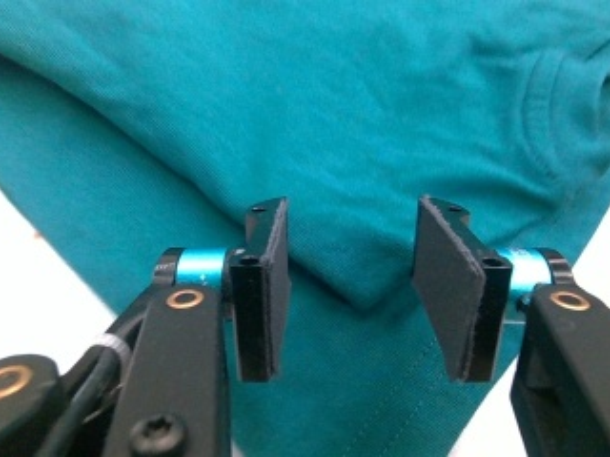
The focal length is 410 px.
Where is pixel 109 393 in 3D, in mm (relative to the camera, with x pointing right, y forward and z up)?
(-29, 61, -24)

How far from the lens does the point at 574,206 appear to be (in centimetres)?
15.2

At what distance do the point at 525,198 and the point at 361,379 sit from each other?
0.09 metres

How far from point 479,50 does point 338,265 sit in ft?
0.41

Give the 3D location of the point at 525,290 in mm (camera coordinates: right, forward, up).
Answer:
(43, 80, -12)

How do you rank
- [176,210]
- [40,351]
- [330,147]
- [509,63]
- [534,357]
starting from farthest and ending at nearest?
[509,63] → [330,147] → [176,210] → [40,351] → [534,357]

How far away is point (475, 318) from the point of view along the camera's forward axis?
77 millimetres

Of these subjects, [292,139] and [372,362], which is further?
[292,139]

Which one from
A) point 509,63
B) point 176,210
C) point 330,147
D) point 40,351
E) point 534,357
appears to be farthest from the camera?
point 509,63

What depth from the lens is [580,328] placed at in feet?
0.21

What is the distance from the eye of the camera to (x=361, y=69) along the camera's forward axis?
6.44 inches

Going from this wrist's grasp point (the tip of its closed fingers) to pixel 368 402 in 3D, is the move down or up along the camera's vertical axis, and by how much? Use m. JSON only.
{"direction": "down", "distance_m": 0.039}

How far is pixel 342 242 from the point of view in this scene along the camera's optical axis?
0.13m

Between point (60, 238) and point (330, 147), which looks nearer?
point (60, 238)

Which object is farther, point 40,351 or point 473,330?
point 40,351

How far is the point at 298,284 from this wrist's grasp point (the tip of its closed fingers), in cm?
2.2

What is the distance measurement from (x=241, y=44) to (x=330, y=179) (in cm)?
6.5

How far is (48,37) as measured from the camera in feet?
0.44

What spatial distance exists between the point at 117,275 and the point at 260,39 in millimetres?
106

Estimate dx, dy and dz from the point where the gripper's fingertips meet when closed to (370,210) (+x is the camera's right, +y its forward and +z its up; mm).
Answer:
(8, 23, 12)

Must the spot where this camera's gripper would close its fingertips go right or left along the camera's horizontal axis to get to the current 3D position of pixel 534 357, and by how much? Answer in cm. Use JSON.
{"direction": "right", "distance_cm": 2.7}

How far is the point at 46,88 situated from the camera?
145 millimetres

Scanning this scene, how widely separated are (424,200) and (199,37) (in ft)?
0.35

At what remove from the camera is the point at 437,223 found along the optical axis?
0.312 feet

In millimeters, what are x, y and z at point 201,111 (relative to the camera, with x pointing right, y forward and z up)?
(-34, 138, 39)

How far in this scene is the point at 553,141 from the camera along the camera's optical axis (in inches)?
6.35

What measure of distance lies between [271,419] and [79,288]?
64 millimetres
